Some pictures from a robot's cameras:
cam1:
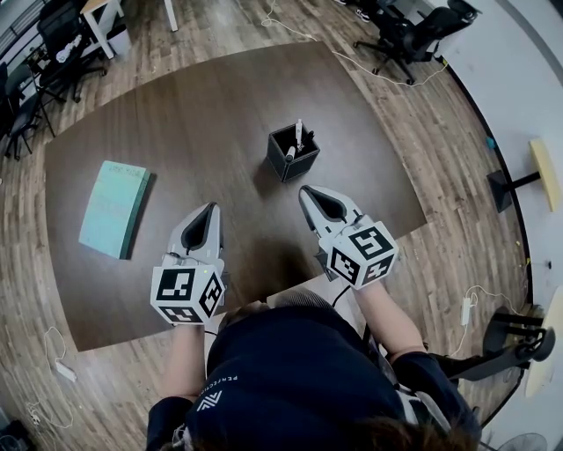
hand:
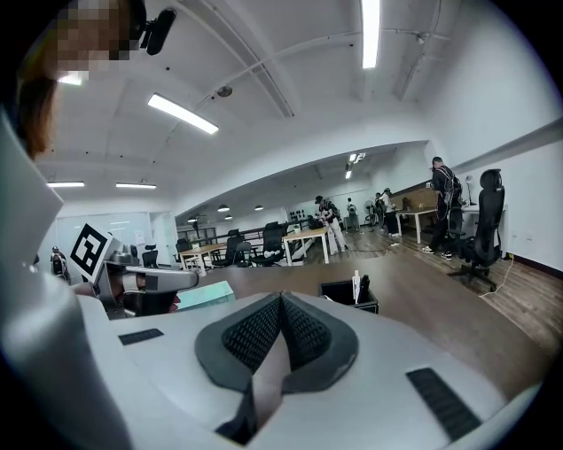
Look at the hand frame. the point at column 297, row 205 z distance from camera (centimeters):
518
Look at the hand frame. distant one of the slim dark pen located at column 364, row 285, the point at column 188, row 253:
point at column 188, row 253
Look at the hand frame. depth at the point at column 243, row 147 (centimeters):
309
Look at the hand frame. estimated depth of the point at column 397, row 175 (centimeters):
354
